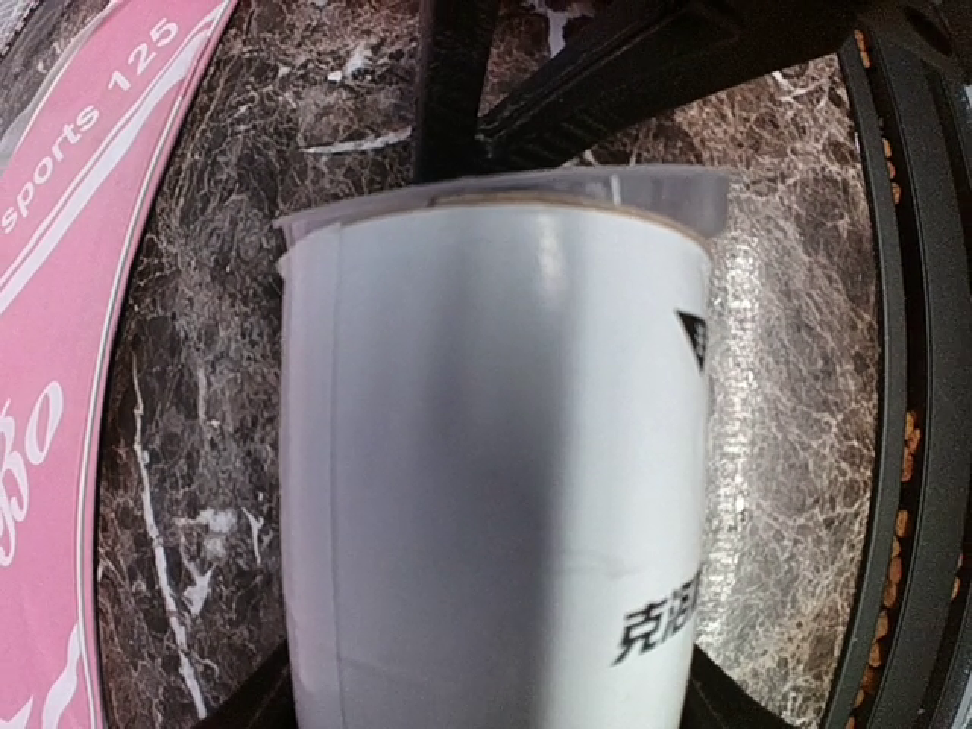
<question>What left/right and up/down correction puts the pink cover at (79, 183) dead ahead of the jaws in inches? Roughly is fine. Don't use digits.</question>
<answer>Left seven inches, up four inches.</answer>
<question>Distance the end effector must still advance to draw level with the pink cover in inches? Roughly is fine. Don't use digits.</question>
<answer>Five inches.</answer>
